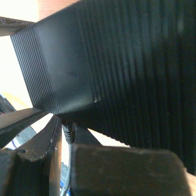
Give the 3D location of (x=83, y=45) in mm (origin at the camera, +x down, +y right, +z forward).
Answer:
(-23, -7, 77)

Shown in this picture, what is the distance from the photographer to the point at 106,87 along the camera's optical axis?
0.252 feet

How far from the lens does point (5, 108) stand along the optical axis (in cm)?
36.3

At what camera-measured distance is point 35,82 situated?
0.129 metres

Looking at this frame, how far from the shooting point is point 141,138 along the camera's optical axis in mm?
74

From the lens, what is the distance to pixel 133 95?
68 millimetres

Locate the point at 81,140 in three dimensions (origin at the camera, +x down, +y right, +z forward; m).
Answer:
(0.021, -0.009, 0.088)

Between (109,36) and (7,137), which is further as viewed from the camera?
(7,137)

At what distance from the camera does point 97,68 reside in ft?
0.249

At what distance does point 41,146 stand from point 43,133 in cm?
1.8

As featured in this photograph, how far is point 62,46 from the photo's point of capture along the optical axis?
0.288ft

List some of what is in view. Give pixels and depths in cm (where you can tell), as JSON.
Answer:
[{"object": "plug", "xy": [68, 131]}, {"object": "switch", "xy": [130, 73], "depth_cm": 6.5}]

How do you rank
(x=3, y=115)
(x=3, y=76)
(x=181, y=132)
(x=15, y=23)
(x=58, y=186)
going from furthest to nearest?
1. (x=3, y=76)
2. (x=3, y=115)
3. (x=15, y=23)
4. (x=58, y=186)
5. (x=181, y=132)

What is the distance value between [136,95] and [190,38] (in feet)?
0.085

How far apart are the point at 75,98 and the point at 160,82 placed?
5.2 cm

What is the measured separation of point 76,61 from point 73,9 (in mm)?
23

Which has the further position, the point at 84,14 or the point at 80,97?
the point at 80,97

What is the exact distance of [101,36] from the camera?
6.8cm
